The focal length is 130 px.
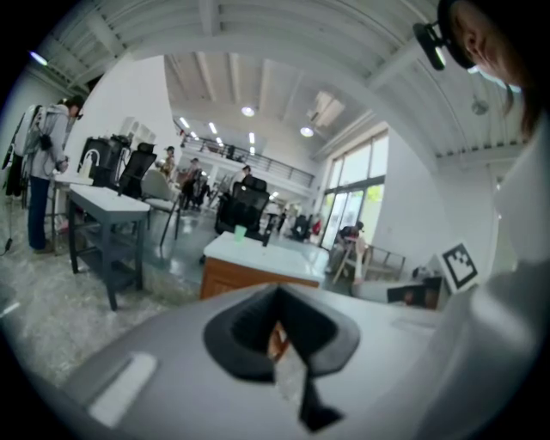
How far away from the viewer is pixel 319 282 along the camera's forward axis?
0.63 metres

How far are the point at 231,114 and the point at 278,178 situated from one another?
149.97 inches

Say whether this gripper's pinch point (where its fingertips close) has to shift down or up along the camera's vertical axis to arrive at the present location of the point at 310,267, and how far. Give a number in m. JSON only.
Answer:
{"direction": "down", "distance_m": 0.229}

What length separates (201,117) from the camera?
4587 mm

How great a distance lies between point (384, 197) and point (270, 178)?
4.58 meters

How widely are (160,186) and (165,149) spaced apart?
3.21 metres

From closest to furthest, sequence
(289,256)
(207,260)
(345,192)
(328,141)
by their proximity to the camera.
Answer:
(207,260)
(289,256)
(345,192)
(328,141)

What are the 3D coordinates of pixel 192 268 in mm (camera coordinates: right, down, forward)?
(-799, 462, 1079)

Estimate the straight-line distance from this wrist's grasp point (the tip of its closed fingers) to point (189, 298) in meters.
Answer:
1.00

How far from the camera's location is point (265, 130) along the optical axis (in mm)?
5486

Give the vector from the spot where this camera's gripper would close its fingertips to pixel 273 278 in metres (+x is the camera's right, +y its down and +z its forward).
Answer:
(-0.020, 0.225, 0.475)

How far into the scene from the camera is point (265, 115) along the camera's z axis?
5283 millimetres

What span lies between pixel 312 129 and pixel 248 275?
20.668ft

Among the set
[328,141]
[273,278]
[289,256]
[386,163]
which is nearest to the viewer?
[273,278]

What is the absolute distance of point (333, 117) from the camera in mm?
3844

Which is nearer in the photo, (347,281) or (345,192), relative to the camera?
(347,281)

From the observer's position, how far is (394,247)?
198.3 centimetres

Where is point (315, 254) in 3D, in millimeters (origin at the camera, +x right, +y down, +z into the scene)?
(1151, 1000, 3615)

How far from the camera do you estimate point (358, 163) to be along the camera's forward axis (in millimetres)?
3972

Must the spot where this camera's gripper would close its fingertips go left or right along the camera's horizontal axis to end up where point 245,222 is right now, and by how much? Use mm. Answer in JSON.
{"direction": "left", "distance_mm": 392}

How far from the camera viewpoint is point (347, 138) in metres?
4.13

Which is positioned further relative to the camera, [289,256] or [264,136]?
[264,136]

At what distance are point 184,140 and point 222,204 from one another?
6488 millimetres

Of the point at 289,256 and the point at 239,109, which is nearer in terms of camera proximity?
the point at 289,256

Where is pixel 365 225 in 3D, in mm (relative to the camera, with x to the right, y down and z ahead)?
(2484, 141, 3189)

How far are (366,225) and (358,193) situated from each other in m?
1.19

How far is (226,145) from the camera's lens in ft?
18.05
